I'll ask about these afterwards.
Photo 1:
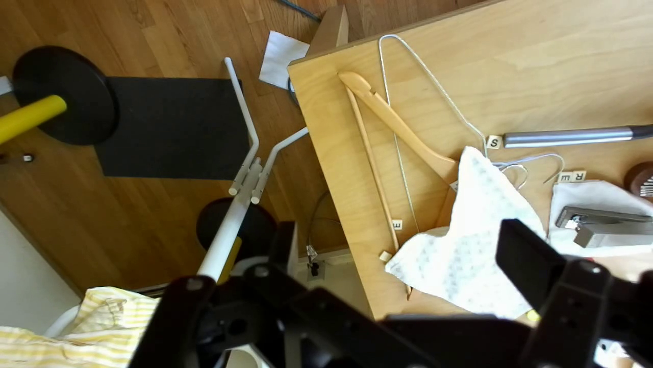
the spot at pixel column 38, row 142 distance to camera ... 143.3 cm
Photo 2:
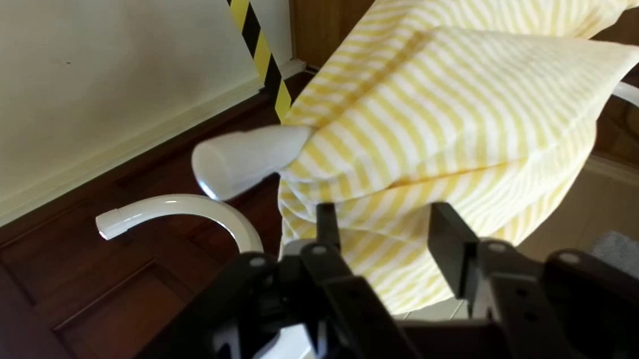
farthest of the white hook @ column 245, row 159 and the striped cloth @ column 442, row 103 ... The striped cloth
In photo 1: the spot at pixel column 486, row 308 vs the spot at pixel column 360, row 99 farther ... The spot at pixel column 486, row 308
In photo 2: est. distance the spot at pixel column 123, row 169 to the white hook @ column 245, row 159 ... 148.5 cm
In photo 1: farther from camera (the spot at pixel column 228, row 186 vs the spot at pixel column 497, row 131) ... The spot at pixel column 228, row 186
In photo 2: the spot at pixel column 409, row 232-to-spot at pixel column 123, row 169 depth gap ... 127.9 cm
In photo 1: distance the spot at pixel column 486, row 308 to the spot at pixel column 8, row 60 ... 163.4 cm
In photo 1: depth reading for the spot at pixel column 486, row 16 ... 43.2 cm
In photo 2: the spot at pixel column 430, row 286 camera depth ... 19.9 cm
